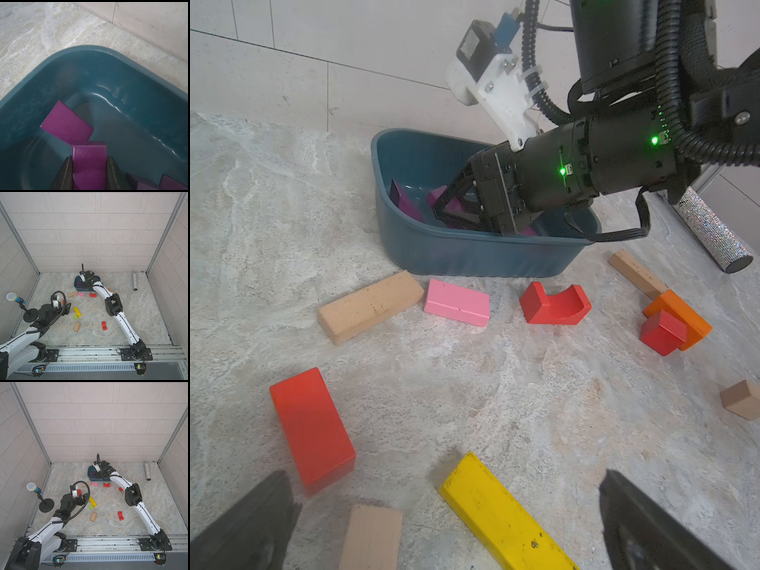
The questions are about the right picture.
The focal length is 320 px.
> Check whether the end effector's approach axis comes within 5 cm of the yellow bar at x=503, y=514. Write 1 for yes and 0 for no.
0
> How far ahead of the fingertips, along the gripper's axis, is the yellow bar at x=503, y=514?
That'd be 2 in.
